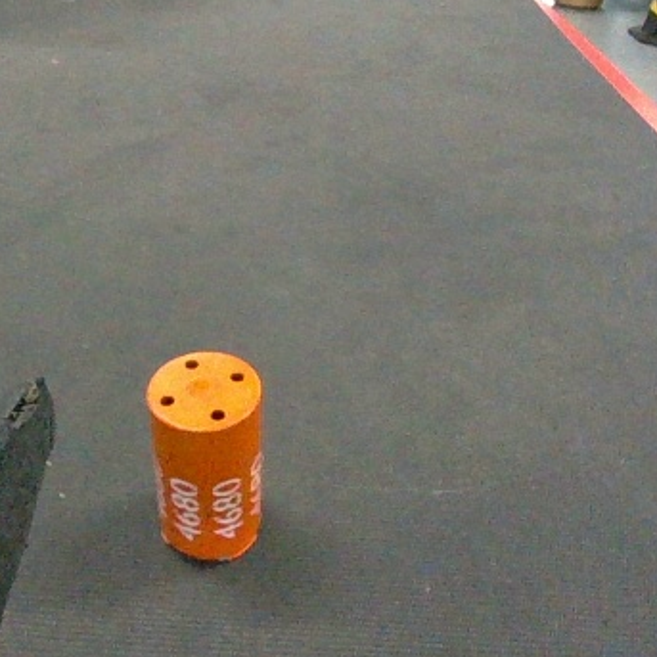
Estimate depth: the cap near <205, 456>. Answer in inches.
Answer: 11.4 in or so.
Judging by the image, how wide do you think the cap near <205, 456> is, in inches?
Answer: My estimate is 1.7 in.
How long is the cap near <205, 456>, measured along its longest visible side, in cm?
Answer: That's around 9.0 cm.
